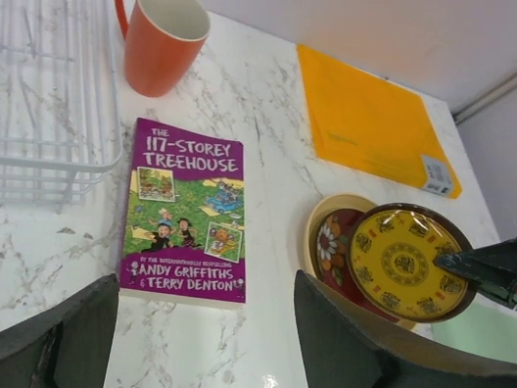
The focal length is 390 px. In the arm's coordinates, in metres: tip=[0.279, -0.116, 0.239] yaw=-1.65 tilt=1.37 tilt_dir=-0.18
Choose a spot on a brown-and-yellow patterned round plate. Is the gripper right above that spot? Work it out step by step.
Brown-and-yellow patterned round plate: pixel (396, 242)
Spot straight below the gripper: (99, 365)
Offset right in the image ≈ 0.326 m
Offset up in the image ≈ 0.152 m
Image right, in the arm's axes = (cos(yaw), sin(yaw)) = (cos(-1.65), sin(-1.65)) = (-0.079, -0.997)
Image up, in the arm's axes = (-sin(yaw), cos(yaw)) = (0.997, -0.079)
Move = offset right * image right + offset up * image up = 0.326 * (-0.079, -0.997) + 0.152 * (0.997, -0.079) = (0.126, -0.337) m
Target = tip + move = (0.279, -0.116) + (0.126, -0.337) = (0.405, -0.453) m
Length of the move = sqrt(0.126^2 + (-0.337)^2) = 0.360 m
Lined up (within 0.02 m)? 0.360 >= 0.02, so no
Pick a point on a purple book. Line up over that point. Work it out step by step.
Purple book: pixel (185, 222)
Spot straight below the gripper: (99, 365)
Offset right in the image ≈ 0.065 m
Offset up in the image ≈ 0.141 m
Image right, in the arm's axes = (cos(yaw), sin(yaw)) = (cos(-1.65), sin(-1.65)) = (-0.079, -0.997)
Image up, in the arm's axes = (-sin(yaw), cos(yaw)) = (0.997, -0.079)
Move = offset right * image right + offset up * image up = 0.065 * (-0.079, -0.997) + 0.141 * (0.997, -0.079) = (0.135, -0.076) m
Target = tip + move = (0.279, -0.116) + (0.135, -0.076) = (0.414, -0.192) m
Length of the move = sqrt(0.135^2 + (-0.076)^2) = 0.155 m
Lined up to begin with (within 0.02 m)? 0.155 >= 0.02, so no
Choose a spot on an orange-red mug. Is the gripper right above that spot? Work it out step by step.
Orange-red mug: pixel (165, 34)
Spot straight below the gripper: (99, 365)
Offset right in the image ≈ 0.008 m
Offset up in the image ≈ 0.300 m
Image right, in the arm's axes = (cos(yaw), sin(yaw)) = (cos(-1.65), sin(-1.65)) = (-0.079, -0.997)
Image up, in the arm's axes = (-sin(yaw), cos(yaw)) = (0.997, -0.079)
Move = offset right * image right + offset up * image up = 0.008 * (-0.079, -0.997) + 0.300 * (0.997, -0.079) = (0.298, -0.032) m
Target = tip + move = (0.279, -0.116) + (0.298, -0.032) = (0.577, -0.148) m
Length of the move = sqrt(0.298^2 + (-0.032)^2) = 0.300 m
Lined up (within 0.02 m)? 0.300 >= 0.02, so no
